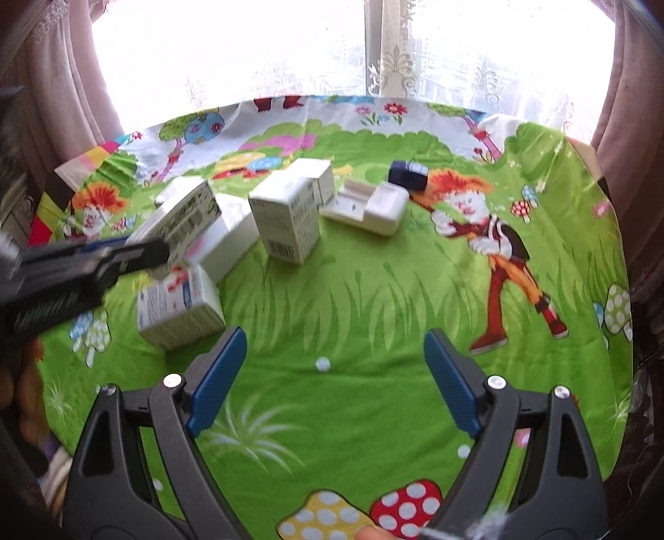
Operator: will need to grip the white box near column 282, row 203, how wide is it
[a] 8.2 centimetres [b] 5.4 centimetres [c] 3.6 centimetres [d] 2.4 centimetres
Robot: b
Operator: From the camera's point of view, is the barcode carton near column 185, row 214 or the white box near column 282, row 203 farther away?
[a] the white box [b] the barcode carton
Robot: a
Operator: camera to the green cartoon cloth near column 333, row 433 distance pls
[a] 13.8 centimetres [b] 7.4 centimetres
Robot: a
